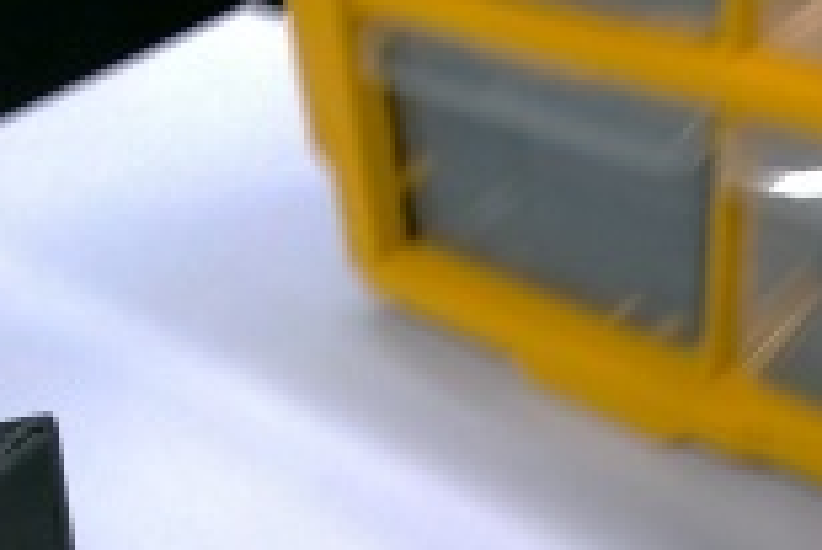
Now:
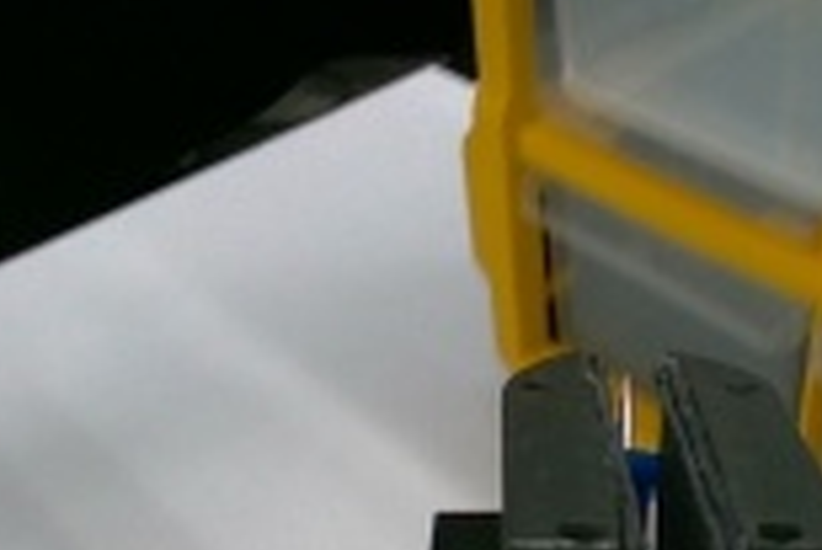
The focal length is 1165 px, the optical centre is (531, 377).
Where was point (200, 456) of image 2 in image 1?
[0, 411]
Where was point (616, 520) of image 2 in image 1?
on the gripper
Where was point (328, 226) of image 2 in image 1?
[140, 167]
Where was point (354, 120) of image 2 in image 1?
[163, 67]
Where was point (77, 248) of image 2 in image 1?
out of view
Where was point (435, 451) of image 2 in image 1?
[285, 376]
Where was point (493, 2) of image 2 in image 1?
out of view
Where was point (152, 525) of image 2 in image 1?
out of view
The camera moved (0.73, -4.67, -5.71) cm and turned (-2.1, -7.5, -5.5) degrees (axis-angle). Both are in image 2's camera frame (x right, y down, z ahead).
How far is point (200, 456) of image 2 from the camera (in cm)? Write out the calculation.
In image 1: (0, 411)
Lens distortion: small
With the camera's turn undone = (0, 411) rotated by (2.1, 7.5, 5.5) degrees = (176, 326)
Shift in y = 326 − 456 = -130 px
Pixels from centre = 326 − 377 = -51 px
Depth = (focal length × move down − pixels from centre × move ahead) ÷ shift = (1165 × (-4.67) − (-51) × (-5.71)) ÷ (-130) = (-5440.55 − 291.21) ÷ (-130) = -5731.76 ÷ (-130) = 44.1 cm
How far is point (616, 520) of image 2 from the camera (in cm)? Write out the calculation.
In image 1: it moves with the camera, so can't triangulate
Depth ≈ 8.1 cm
